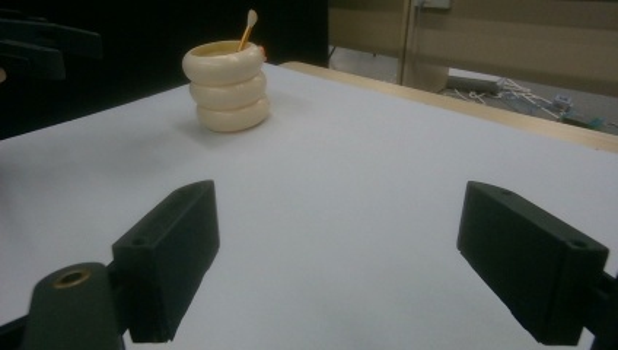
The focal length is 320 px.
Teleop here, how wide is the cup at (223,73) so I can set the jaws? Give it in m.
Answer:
0.096 m
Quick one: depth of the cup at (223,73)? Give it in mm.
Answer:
376 mm
